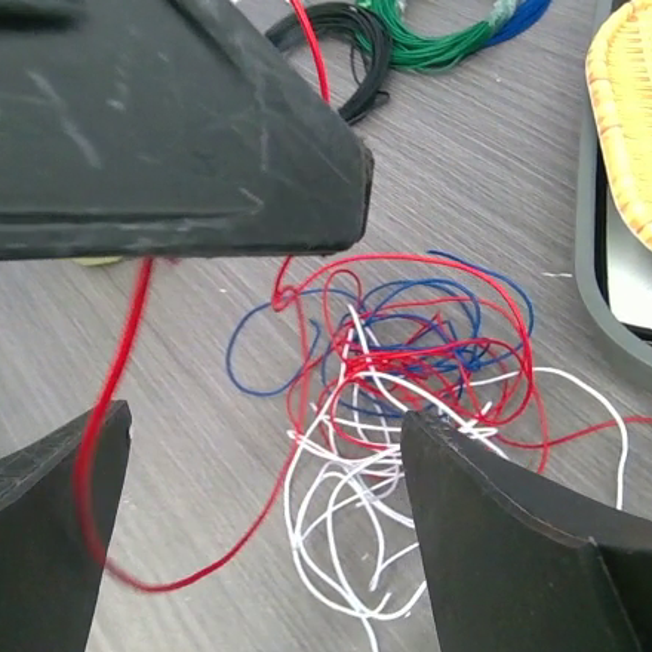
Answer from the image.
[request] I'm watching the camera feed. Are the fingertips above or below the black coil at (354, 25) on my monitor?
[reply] below
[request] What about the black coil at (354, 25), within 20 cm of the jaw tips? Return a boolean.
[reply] false
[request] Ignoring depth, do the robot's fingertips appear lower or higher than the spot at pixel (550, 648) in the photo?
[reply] higher
